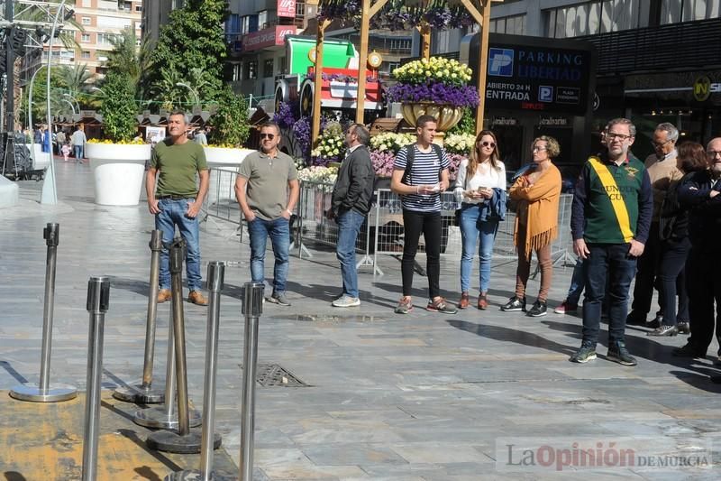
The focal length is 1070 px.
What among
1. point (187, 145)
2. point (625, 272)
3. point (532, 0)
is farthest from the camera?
point (532, 0)

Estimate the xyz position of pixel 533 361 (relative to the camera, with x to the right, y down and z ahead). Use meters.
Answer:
(1.35, 0.95, 8.39)

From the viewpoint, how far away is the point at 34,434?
5711 mm

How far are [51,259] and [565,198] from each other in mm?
10147

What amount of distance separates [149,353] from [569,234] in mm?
10451

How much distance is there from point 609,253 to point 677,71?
912 inches

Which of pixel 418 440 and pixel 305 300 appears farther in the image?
pixel 305 300

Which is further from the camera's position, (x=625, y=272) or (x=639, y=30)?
(x=639, y=30)

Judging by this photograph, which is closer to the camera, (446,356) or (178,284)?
(178,284)

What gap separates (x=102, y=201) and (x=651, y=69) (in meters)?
17.0

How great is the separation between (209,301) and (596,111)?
3030 centimetres

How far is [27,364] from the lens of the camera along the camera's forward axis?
7.38 meters

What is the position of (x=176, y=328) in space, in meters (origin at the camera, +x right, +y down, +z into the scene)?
(-0.97, 0.46, 5.63)

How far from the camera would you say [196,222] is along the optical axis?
10.4 metres

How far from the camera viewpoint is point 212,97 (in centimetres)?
6750

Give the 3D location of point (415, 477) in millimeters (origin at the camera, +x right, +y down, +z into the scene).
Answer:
(270, 1156, 5227)

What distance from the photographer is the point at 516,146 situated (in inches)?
1336

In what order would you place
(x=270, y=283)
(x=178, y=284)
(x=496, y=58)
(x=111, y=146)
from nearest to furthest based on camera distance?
(x=178, y=284) < (x=270, y=283) < (x=111, y=146) < (x=496, y=58)

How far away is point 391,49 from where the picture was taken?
6166 centimetres

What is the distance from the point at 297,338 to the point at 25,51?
2861cm

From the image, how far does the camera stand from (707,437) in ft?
20.6

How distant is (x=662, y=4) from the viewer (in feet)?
108

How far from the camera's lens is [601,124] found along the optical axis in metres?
34.6
